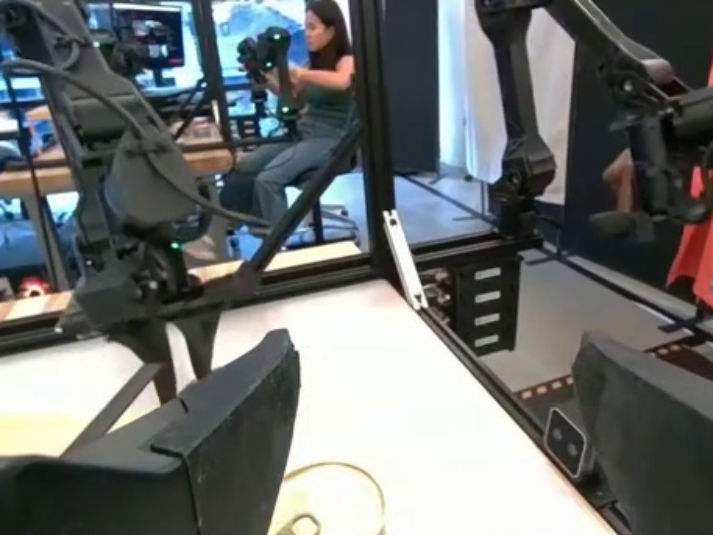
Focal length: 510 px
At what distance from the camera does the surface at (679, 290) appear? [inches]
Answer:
About 83.4 inches from the camera.
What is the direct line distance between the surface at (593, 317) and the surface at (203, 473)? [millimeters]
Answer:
Around 2392 millimeters.
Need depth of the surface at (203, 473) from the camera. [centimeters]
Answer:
6.4 centimeters.
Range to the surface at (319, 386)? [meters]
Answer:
Roughly 0.543 meters from the viewpoint.
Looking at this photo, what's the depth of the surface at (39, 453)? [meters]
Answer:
That's 0.268 meters.
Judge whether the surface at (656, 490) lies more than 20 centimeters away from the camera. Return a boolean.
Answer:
False
